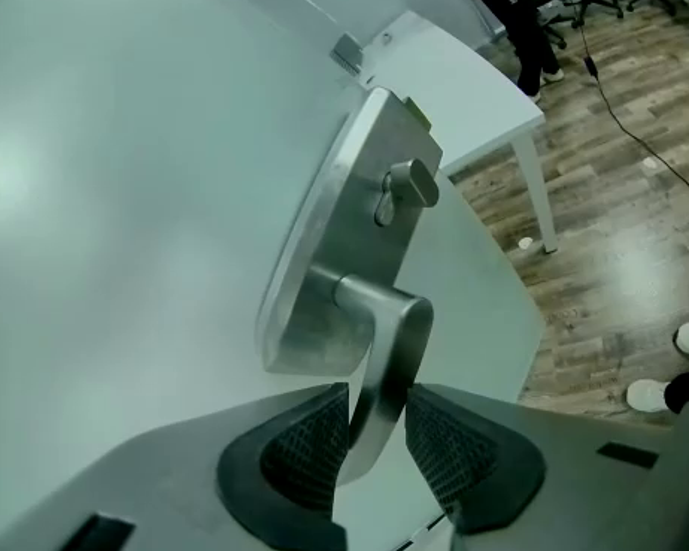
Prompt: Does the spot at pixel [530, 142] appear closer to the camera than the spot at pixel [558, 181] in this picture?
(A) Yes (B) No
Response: A

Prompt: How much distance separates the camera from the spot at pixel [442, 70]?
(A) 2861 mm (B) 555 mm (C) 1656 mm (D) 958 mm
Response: B

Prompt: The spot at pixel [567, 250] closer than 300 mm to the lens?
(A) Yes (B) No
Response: B

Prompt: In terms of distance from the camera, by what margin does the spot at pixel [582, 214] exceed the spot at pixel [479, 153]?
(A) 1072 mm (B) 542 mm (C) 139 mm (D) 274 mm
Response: D

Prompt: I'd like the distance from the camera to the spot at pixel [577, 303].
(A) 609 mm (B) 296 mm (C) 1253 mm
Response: A

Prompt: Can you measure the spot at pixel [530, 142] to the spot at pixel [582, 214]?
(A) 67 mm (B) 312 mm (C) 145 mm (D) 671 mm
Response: D

